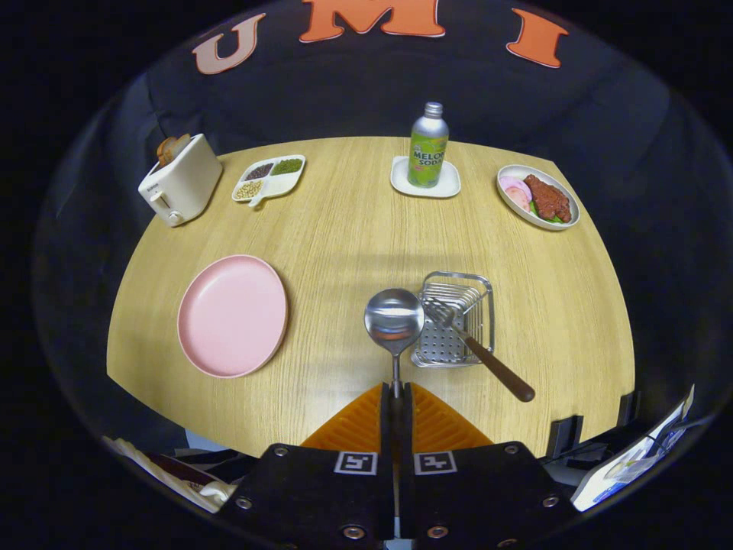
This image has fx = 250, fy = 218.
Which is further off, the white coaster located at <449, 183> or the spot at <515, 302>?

The white coaster located at <449, 183>

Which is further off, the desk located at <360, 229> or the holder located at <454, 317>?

The desk

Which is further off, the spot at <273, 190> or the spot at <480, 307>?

The spot at <273, 190>

